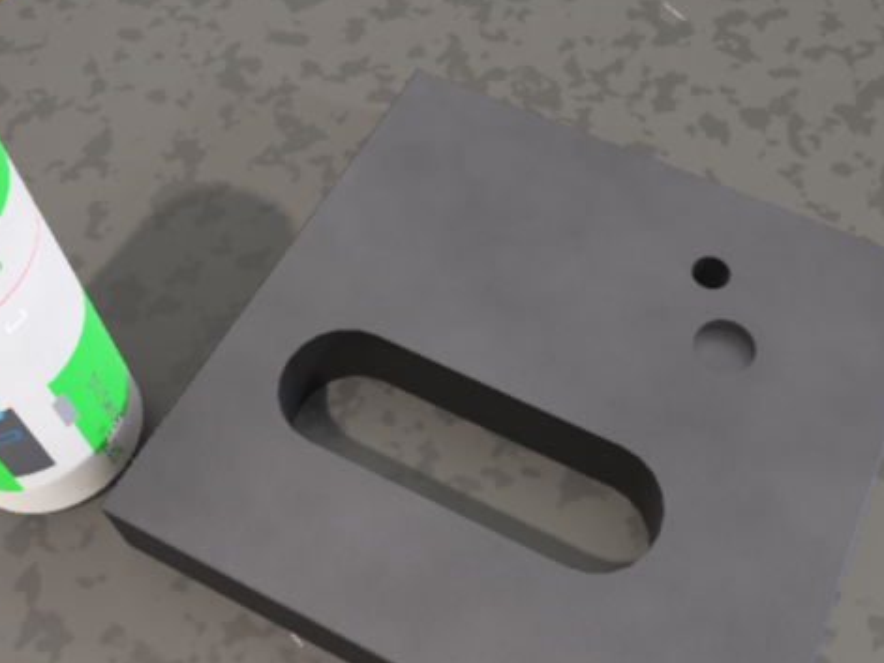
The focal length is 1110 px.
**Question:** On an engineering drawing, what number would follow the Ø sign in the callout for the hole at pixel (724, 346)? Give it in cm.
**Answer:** 1.8

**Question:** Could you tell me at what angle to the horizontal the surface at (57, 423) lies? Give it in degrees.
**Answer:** 90

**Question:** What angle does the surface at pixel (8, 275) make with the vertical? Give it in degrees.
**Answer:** 0

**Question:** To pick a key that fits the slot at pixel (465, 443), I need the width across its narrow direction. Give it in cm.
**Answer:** 3.7

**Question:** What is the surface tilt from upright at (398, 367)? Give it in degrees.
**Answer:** 0

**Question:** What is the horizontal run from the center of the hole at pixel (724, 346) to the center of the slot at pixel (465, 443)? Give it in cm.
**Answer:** 7.9

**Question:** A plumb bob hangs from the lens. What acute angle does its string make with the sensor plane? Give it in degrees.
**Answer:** 60

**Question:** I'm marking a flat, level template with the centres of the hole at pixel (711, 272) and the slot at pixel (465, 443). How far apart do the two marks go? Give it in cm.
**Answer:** 9.1

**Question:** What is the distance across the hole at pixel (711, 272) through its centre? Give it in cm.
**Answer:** 1.2

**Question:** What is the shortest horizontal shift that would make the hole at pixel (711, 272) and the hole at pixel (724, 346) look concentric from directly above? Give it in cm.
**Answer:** 2.5

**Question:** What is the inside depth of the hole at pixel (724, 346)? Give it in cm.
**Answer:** 0.5

